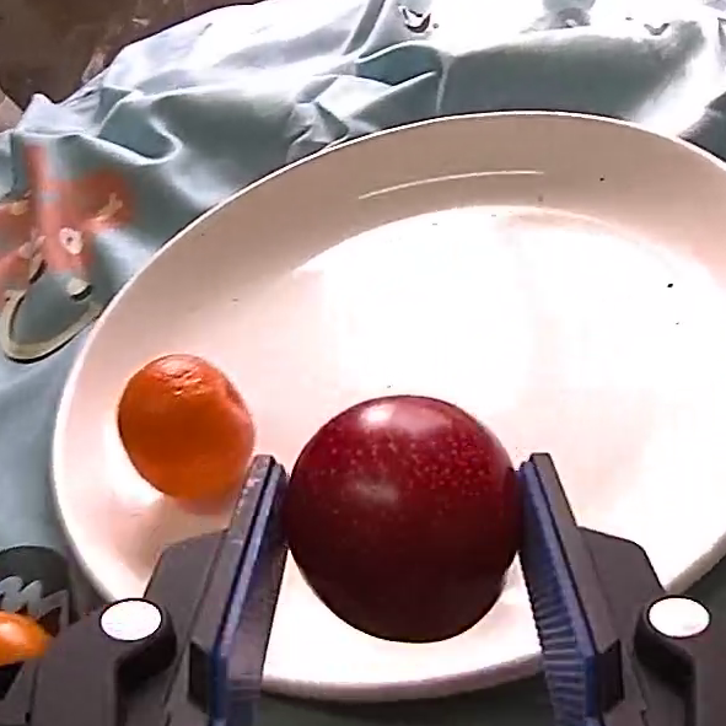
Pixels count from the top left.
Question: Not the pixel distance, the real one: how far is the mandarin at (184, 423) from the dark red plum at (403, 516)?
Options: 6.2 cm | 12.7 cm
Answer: 12.7 cm

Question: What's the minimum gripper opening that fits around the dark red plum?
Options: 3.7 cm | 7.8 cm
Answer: 3.7 cm

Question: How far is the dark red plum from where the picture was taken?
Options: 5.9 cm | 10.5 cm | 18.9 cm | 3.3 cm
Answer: 10.5 cm

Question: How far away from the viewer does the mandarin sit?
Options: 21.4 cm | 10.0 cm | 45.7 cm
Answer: 21.4 cm

